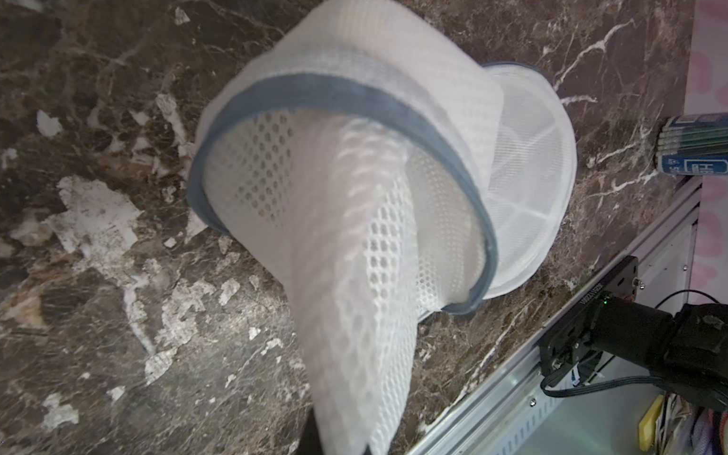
The point at x=690, y=324 is how far from the camera? Maybe 13.5in.
between the point at x=272, y=37 and the point at x=89, y=243 which is further from camera The point at x=272, y=37 is further.
The point at x=623, y=157 is how far from the camera? About 15.6in.
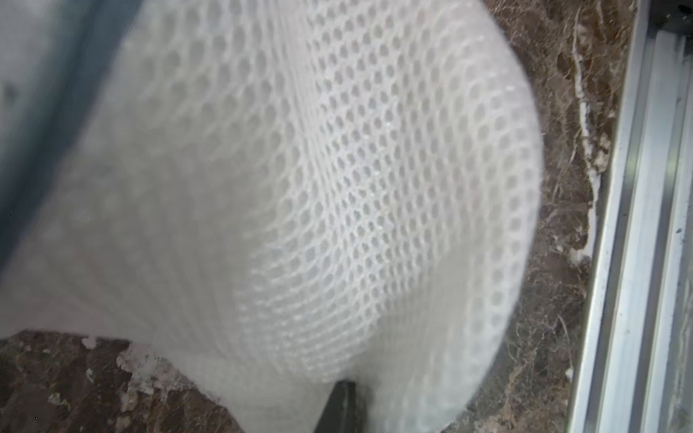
The point at x=525, y=394 is how far from the camera? Maybe 8.2in.
between the point at x=689, y=109 and the point at x=434, y=419 which is further from camera The point at x=689, y=109 is further.
The point at x=654, y=167 is how far from the camera? About 8.6in.
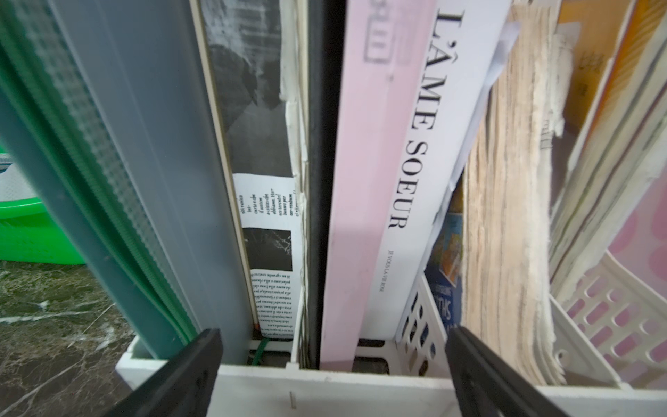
The point at x=390, y=105 is how far from the camera? Maybe 2.6in.
between the point at x=153, y=332 and the point at x=73, y=100 which is further from camera The point at x=153, y=332 is further.
The point at x=167, y=311 is how far from the camera? About 4.8in.
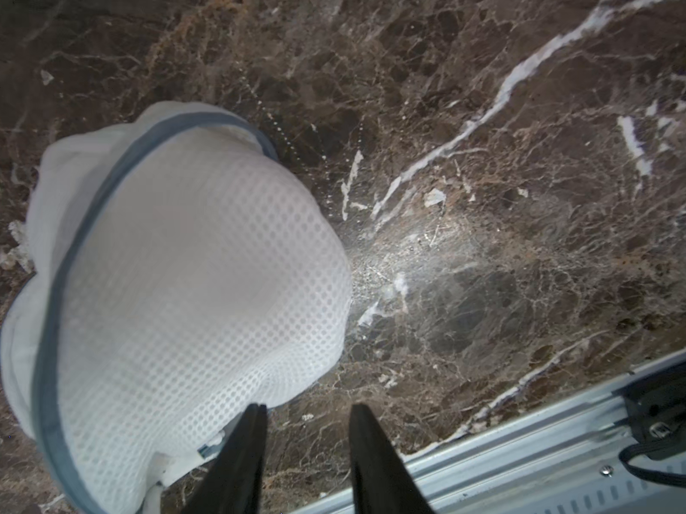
The point at x=534, y=201 is how far from the camera? Maybe 7.4in.
The point at x=434, y=265 is how far from the camera? About 7.6in.
